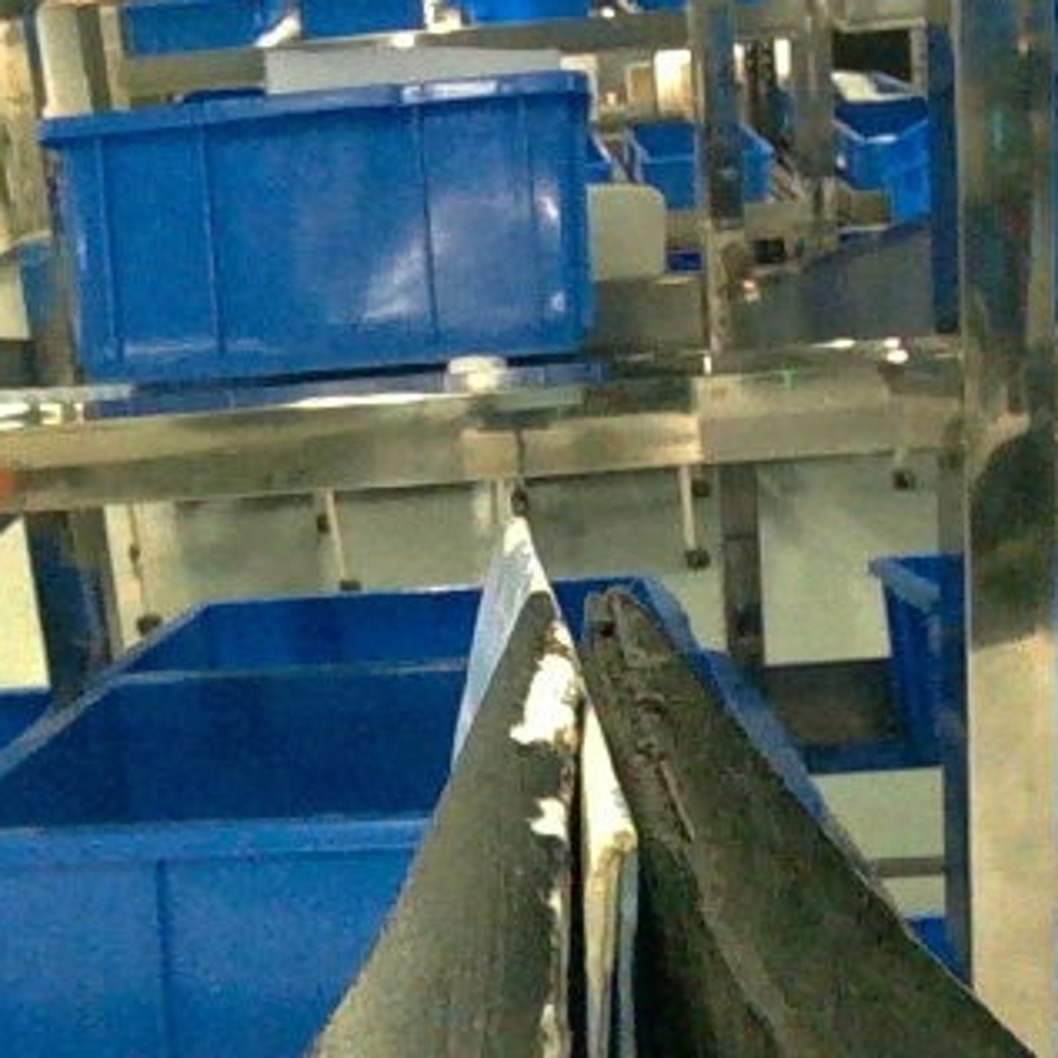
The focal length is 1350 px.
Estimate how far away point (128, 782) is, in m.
1.017
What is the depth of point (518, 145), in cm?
84.2
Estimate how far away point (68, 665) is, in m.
1.366
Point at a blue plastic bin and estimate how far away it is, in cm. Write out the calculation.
Location: (352, 228)
Edge pixels: (74, 252), (587, 210)
Size in pixels = √((587 − 74)² + (252 − 210)²) = 515 px
Real size ≈ 32.8 cm
Depth = focal length × real size / size in pixels = 1350 × 32.8 / 515 = 86.0 cm
